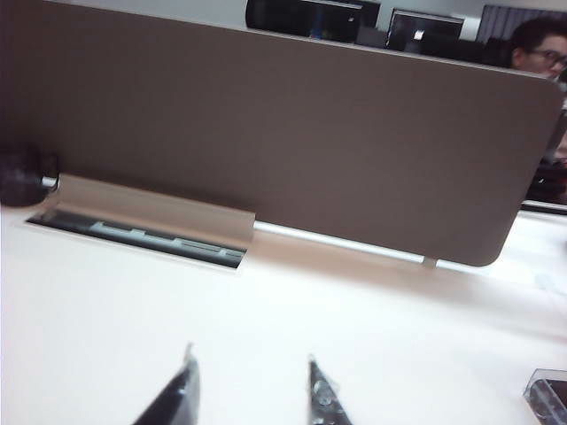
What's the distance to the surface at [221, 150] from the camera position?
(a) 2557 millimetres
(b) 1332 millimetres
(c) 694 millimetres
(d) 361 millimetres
(c) 694 millimetres
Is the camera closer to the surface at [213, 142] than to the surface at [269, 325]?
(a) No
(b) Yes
(a) No
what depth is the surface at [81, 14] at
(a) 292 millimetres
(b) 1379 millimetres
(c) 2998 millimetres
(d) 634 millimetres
(d) 634 millimetres
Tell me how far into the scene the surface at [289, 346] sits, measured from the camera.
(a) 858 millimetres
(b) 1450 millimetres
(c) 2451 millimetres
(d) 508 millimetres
(d) 508 millimetres
